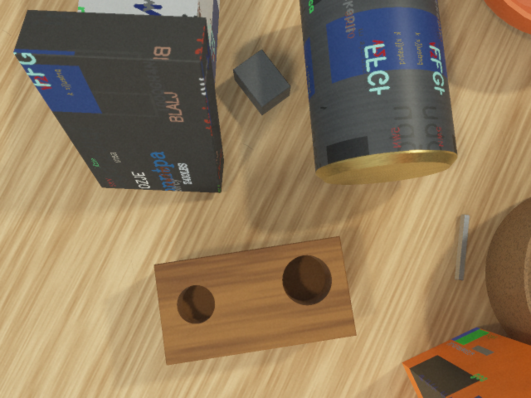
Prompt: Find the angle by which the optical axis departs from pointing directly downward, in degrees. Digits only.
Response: 7

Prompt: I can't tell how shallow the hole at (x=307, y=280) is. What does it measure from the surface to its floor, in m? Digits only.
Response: 0.027

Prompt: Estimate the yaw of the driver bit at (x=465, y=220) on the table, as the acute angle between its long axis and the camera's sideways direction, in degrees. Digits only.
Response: 82

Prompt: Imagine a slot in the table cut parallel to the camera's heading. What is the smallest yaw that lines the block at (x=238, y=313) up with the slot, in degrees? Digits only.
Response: 80

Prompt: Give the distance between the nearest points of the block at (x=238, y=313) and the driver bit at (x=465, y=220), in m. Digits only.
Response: 0.070

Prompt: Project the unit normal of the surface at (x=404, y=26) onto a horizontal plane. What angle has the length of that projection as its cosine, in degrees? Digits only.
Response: 77

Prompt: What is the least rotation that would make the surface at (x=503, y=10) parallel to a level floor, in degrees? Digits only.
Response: 74

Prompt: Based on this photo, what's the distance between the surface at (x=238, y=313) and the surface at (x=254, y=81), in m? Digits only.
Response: 0.134

